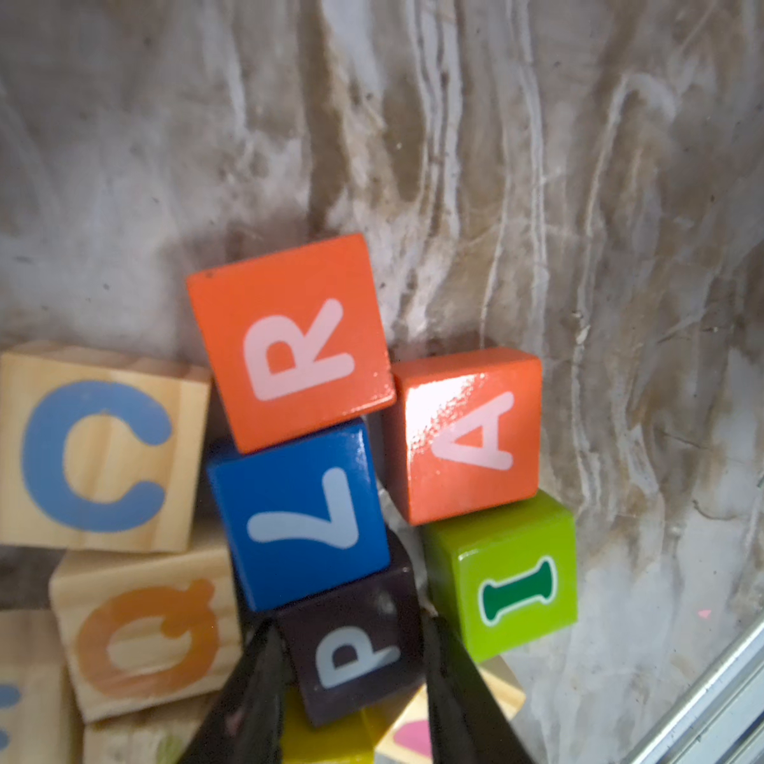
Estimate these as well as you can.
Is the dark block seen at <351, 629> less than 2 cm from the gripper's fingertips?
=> yes
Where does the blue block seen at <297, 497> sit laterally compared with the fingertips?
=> left 1.2 cm
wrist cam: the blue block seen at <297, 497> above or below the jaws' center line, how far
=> up 3.7 cm
